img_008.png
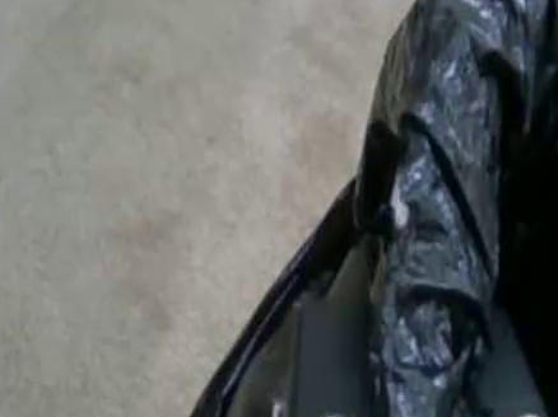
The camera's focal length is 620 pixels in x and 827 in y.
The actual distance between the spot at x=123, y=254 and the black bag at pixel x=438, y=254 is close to 47.8 centimeters.
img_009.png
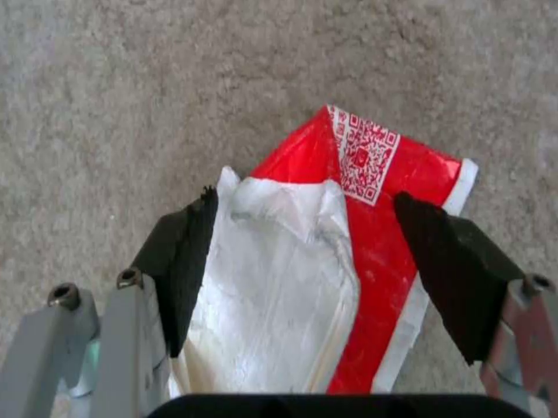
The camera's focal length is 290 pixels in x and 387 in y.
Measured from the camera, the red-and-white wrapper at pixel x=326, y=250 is 12.7 centimeters away.
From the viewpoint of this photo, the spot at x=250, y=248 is 13.5 centimeters away.
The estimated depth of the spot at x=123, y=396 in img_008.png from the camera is 47.4 centimeters.
